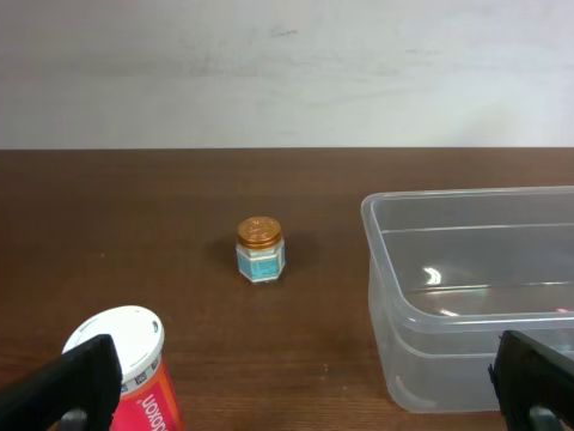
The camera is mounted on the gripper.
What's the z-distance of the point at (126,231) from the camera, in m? Around 0.442m.
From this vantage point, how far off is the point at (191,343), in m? Around 0.307m.
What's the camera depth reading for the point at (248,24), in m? Around 0.529m.
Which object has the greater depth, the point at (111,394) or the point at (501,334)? The point at (501,334).
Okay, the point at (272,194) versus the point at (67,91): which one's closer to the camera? The point at (272,194).
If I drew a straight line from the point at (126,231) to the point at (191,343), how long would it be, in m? Around 0.189m.
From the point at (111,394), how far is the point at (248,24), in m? Around 0.530m.
